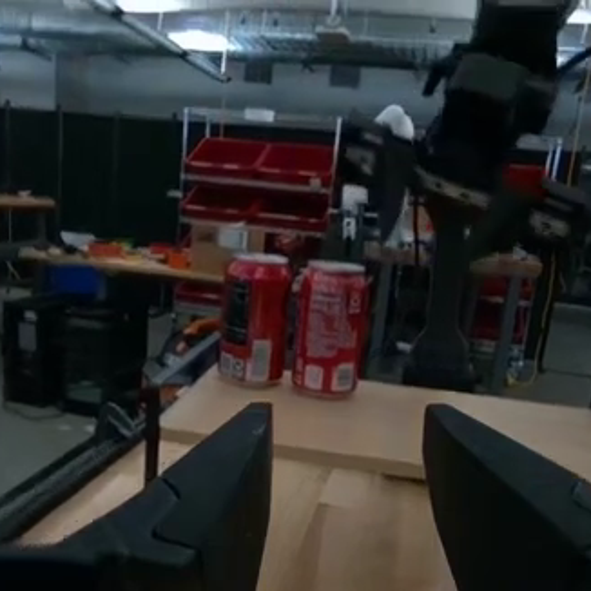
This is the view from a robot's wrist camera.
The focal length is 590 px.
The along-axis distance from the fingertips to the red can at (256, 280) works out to 0.433 metres.
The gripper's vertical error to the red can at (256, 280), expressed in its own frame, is 0.086 metres down.
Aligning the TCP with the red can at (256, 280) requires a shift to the left.
